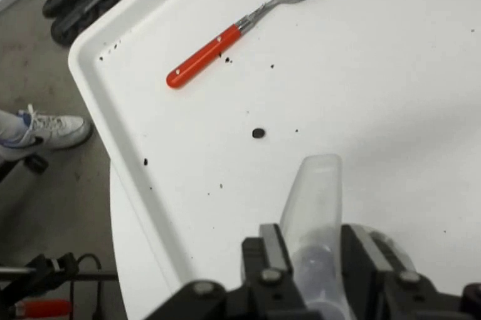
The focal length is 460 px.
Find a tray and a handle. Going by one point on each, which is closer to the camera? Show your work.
Tray: at (446, 80), depth ≈ 36.3 cm
Handle: at (179, 77), depth ≈ 44.5 cm
Comparison: 36.3 < 44.5
Answer: tray
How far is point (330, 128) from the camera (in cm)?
39.1
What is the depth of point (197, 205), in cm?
42.8
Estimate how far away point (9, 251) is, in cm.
143.8
